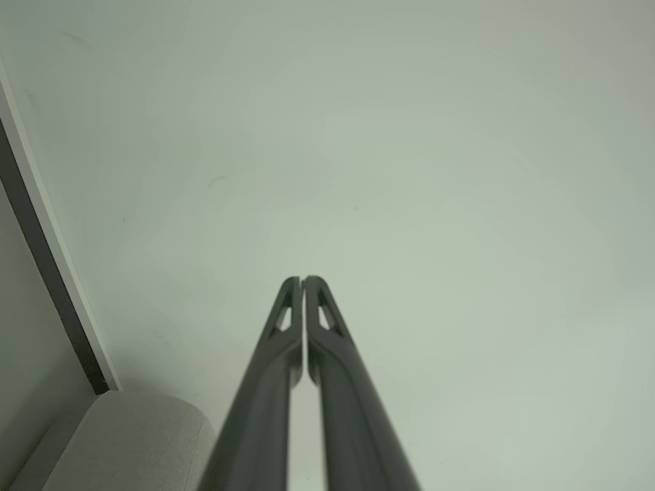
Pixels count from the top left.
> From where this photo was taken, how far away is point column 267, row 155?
It's 55.0cm away.
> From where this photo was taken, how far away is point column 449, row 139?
It's 56.8cm away.
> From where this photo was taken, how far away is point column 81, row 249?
It's 59.9cm away.
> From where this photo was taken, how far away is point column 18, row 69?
It's 45.2cm away.
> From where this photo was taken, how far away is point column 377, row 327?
It's 74.1cm away.
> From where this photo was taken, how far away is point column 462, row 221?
It's 63.7cm away.
